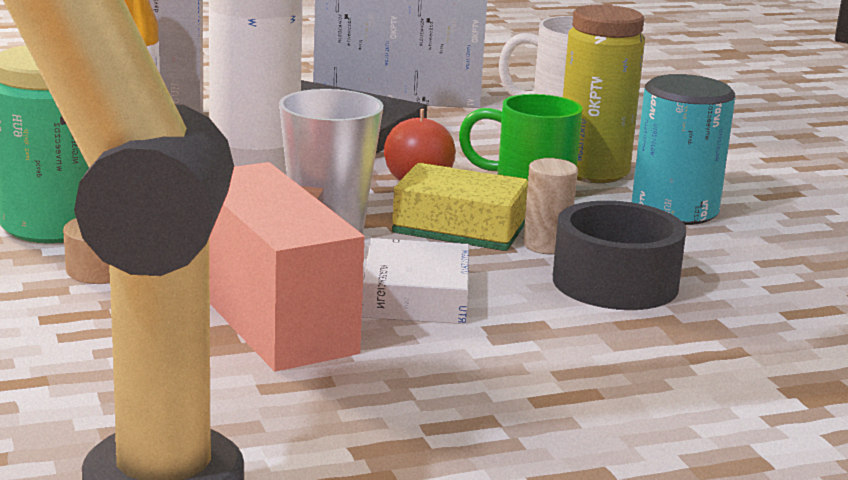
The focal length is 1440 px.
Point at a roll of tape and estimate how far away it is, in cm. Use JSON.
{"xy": [615, 263], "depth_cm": 101.7}
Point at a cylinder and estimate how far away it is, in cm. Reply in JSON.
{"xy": [547, 201], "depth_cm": 110.0}
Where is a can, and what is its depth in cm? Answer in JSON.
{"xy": [683, 146], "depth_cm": 116.0}
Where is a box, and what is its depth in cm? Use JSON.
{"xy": [416, 281], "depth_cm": 99.2}
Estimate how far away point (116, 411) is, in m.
0.73
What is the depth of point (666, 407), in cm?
90.0
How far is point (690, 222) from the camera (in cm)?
118.6
